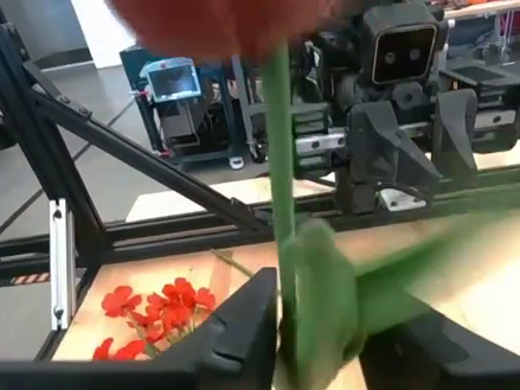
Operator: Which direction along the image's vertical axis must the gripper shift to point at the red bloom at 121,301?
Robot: down
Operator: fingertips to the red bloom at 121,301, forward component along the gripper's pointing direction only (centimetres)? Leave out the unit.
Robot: 22
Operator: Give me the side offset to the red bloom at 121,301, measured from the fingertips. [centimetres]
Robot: 17 to the left
